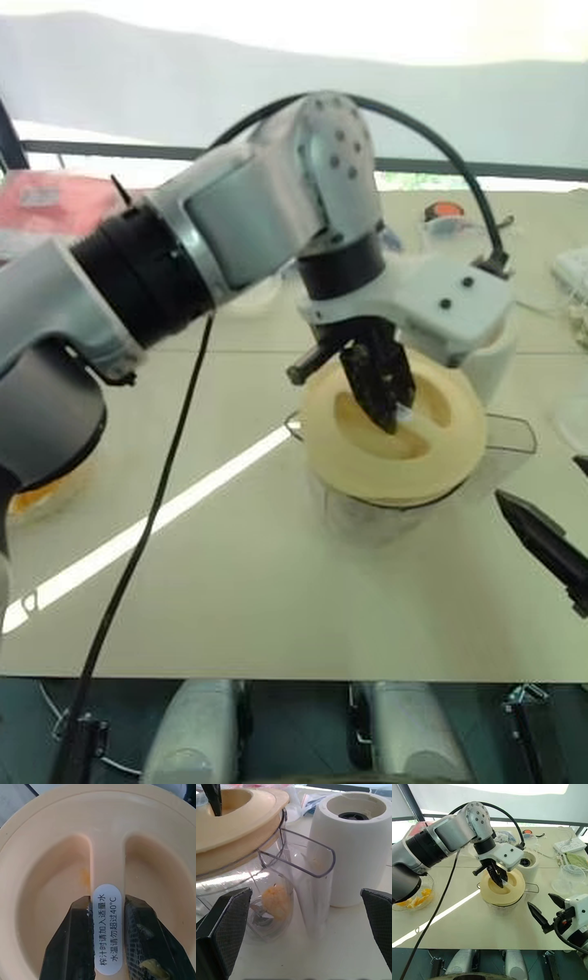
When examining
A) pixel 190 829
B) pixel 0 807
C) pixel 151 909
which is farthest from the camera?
pixel 0 807

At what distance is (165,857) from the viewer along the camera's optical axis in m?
0.107

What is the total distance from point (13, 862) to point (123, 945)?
0.064 metres

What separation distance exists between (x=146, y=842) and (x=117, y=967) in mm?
61

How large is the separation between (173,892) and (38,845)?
74 mm

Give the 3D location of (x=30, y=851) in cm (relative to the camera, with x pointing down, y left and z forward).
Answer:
(-1.4, 3.2, 9.7)

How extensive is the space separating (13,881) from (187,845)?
0.283ft

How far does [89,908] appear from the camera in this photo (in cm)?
8.3

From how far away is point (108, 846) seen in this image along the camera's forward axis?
9.7 cm

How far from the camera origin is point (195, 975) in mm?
60

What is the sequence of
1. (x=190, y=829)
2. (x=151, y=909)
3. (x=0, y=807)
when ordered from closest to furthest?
(x=151, y=909)
(x=190, y=829)
(x=0, y=807)

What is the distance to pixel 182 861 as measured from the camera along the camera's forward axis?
104mm

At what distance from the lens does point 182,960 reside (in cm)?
6.3

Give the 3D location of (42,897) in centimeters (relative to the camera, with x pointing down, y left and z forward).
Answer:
(0.8, 3.0, 11.0)

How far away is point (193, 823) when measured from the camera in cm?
10.5

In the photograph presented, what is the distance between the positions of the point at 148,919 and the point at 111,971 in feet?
0.106

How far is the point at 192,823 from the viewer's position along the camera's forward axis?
0.105m

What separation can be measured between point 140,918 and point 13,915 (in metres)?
0.059

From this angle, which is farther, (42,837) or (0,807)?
(0,807)

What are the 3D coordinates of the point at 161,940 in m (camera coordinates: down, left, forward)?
(0.019, -0.020, 0.067)

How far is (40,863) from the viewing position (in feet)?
0.329

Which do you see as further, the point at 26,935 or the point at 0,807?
the point at 0,807
